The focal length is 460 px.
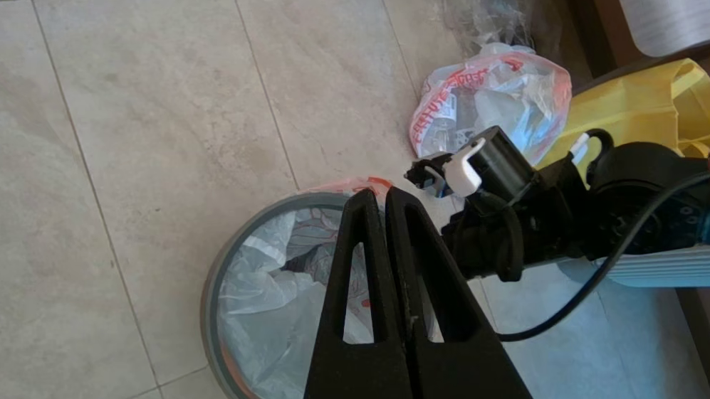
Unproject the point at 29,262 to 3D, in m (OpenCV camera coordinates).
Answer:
(-0.450, 0.086, 0.618)

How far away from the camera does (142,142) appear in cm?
71.5

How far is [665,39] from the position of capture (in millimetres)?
657

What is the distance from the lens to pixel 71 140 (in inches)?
26.51

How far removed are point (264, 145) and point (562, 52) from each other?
2.524ft

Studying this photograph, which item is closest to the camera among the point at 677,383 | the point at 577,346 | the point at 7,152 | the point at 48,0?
the point at 7,152

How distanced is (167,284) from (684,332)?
1.222 meters

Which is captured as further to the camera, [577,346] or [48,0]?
[577,346]

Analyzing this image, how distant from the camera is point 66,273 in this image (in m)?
0.633

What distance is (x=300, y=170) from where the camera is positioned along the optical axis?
80.9 cm

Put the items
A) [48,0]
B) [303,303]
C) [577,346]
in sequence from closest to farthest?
[303,303]
[48,0]
[577,346]

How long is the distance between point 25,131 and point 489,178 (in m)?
0.654

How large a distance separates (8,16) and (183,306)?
1.642 ft

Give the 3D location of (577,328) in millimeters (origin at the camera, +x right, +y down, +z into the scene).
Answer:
(489, 286, 1014)

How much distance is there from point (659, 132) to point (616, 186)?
19.46 inches

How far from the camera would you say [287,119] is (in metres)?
0.823

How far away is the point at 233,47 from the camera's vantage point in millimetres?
815

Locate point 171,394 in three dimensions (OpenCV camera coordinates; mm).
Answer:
(-269, 286, 654)

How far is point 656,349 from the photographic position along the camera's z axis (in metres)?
1.104

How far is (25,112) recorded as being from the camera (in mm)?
656

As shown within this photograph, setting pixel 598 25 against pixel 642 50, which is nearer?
pixel 642 50

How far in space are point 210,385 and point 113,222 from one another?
0.934 ft
